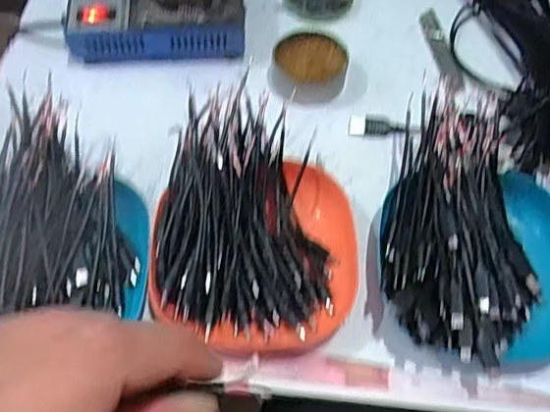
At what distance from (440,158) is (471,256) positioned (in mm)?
75

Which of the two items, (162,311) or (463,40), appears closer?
(162,311)

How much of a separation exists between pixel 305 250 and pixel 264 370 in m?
0.087

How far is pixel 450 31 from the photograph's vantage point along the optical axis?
52.1 cm

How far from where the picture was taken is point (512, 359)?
0.374m

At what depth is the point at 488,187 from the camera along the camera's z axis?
389mm

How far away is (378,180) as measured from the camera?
442 millimetres

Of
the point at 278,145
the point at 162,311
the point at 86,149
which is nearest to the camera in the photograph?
the point at 162,311

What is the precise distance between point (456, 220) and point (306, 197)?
0.362ft

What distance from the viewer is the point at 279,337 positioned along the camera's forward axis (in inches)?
14.51

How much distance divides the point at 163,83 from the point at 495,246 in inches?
11.92

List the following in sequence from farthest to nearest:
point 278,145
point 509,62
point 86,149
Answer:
point 509,62 → point 86,149 → point 278,145

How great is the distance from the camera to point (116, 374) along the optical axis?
136 millimetres

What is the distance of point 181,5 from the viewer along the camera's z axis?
47.7 cm

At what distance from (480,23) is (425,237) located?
260mm

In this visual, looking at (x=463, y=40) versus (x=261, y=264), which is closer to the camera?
(x=261, y=264)

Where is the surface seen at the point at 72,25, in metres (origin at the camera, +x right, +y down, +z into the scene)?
(-0.168, -0.149, 0.465)

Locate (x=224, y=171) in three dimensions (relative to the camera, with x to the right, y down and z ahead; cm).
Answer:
(-3.5, -2.4, 39.3)

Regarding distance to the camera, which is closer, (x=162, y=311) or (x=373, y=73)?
(x=162, y=311)

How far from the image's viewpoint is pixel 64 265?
377 millimetres

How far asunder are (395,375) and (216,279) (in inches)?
5.30

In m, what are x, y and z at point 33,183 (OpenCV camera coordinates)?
(-0.167, -0.015, 0.389)

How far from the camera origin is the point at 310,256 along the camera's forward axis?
1.294 ft
